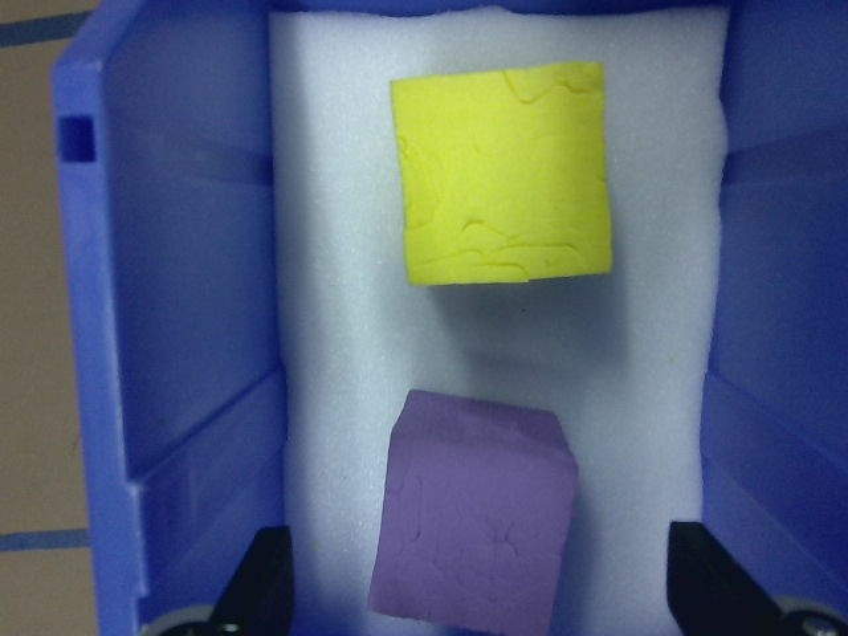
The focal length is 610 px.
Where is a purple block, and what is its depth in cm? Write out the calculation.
Location: (476, 524)
Endpoints: (385, 500), (568, 531)
Size in the image = √((568 − 385)² + (531 − 500)²) = 186 px
Actual size ≈ 5.7 cm
Distance = focal length × actual size / size in the image = 610 × 5.7 / 186 = 18.7 cm
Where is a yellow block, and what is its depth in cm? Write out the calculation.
Location: (506, 174)
Endpoints: (496, 70), (514, 283)
Size in the image = √((514 − 496)² + (283 − 70)²) = 214 px
Actual size ≈ 6.0 cm
Distance = focal length × actual size / size in the image = 610 × 6.0 / 214 = 17.1 cm
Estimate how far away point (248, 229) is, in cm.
22.1
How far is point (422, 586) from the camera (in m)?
0.195
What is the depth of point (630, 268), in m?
0.236
